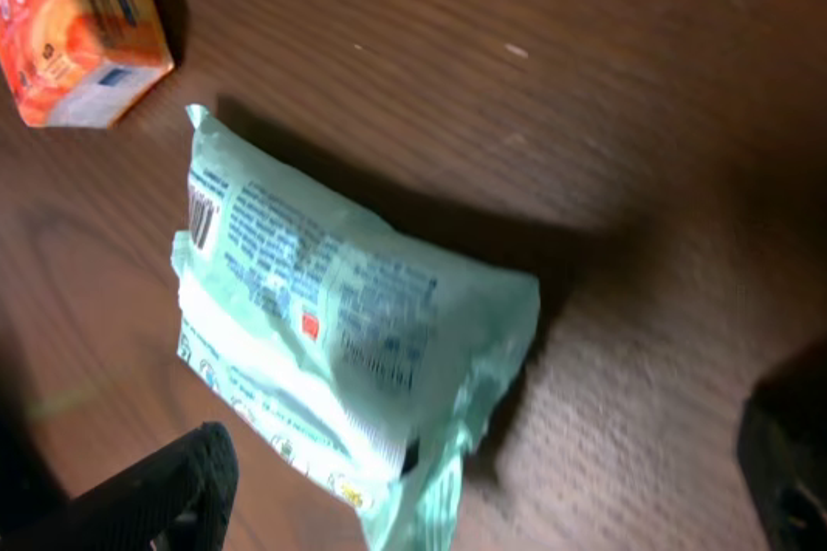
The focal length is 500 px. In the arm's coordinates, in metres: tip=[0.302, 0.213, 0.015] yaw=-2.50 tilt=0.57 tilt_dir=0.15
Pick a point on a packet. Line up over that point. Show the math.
Packet: pixel (356, 336)
Where the gripper would land: (533, 399)
Offset right in the picture ≈ -0.029 m
Offset up in the picture ≈ 0.018 m
Picture right, in the arm's axes = (cos(yaw), sin(yaw)) = (cos(-2.50), sin(-2.50)) = (-0.801, -0.598)
Picture up, in the arm's axes = (-sin(yaw), cos(yaw)) = (0.598, -0.801)
Move = offset right · picture right + offset up · picture up = -0.029 · (-0.801, -0.598) + 0.018 · (0.598, -0.801) = (0.034, 0.003) m
Target = tip + move = (0.302, 0.213) + (0.034, 0.003) = (0.336, 0.216) m
Length of the move = √(0.034² + 0.003²) = 0.034 m
Lined up to begin with (within 0.02 m)? 0.034 ≥ 0.02, so no
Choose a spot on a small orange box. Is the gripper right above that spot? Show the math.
Small orange box: pixel (81, 48)
Where the gripper would land: (533, 399)
Offset right in the picture ≈ -0.129 m
Offset up in the picture ≈ 0.088 m
Picture right, in the arm's axes = (cos(yaw), sin(yaw)) = (cos(-2.50), sin(-2.50)) = (-0.801, -0.598)
Picture up, in the arm's axes = (-sin(yaw), cos(yaw)) = (0.598, -0.801)
Move = offset right · picture right + offset up · picture up = -0.129 · (-0.801, -0.598) + 0.088 · (0.598, -0.801) = (0.156, 0.007) m
Target = tip + move = (0.302, 0.213) + (0.156, 0.007) = (0.458, 0.220) m
Length of the move = √(0.156² + 0.007²) = 0.156 m
Lined up (within 0.02 m)? 0.156 ≥ 0.02, so no
